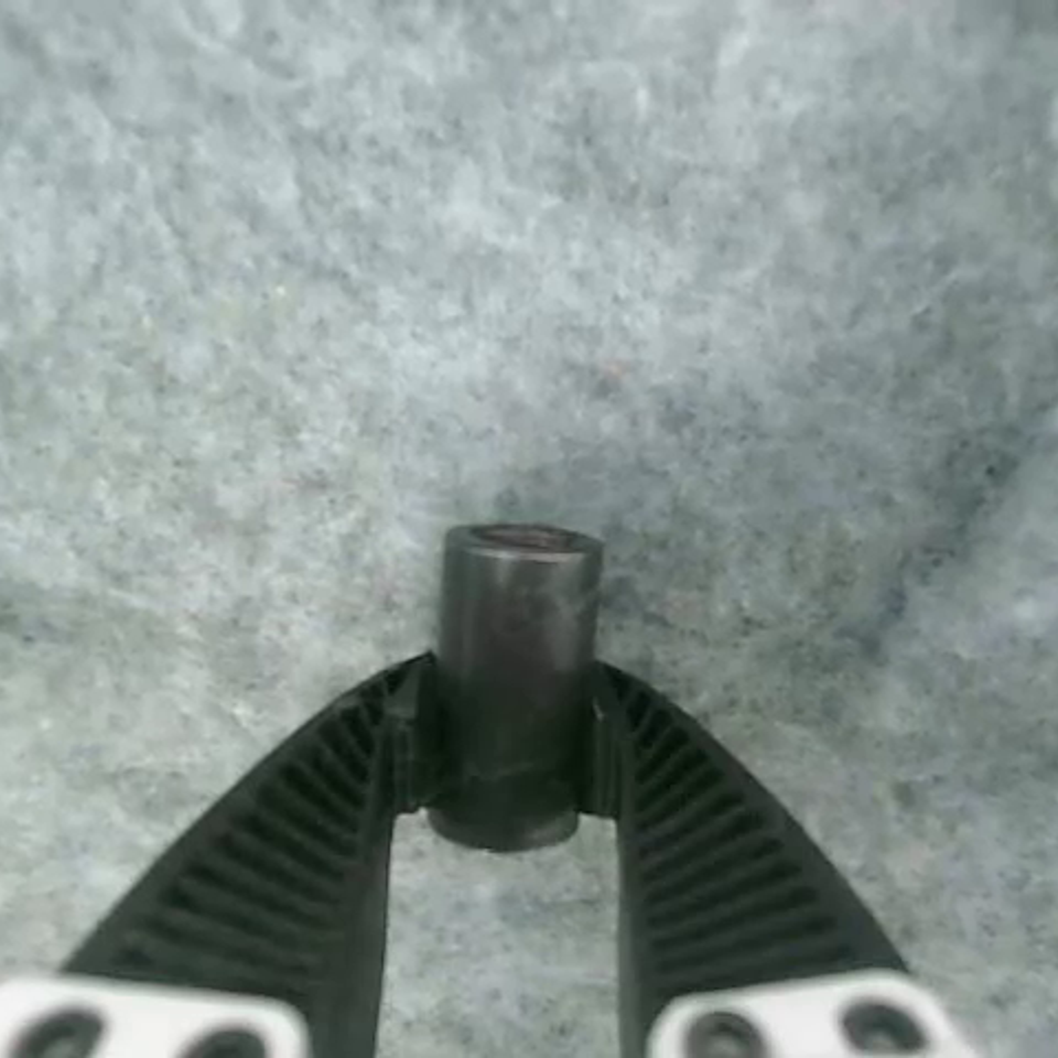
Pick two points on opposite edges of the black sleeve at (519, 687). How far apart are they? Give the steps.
Real size ≈ 1.7 cm
Opposite edges: (439, 682), (588, 693)
Apparent size = sqrt((588 - 439)^2 + (693 - 682)^2) = 149 px
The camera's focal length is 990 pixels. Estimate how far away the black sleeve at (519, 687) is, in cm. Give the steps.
Depth = focal length * real size / apparent size = 990 * 1.7 / 149 = 11.3 cm
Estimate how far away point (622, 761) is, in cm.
10.6
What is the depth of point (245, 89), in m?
0.115
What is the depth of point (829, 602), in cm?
12.6
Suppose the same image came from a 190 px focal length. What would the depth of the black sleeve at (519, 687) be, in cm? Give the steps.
Depth = focal length * real size / apparent size = 190 * 1.7 / 149 = 2.2 cm
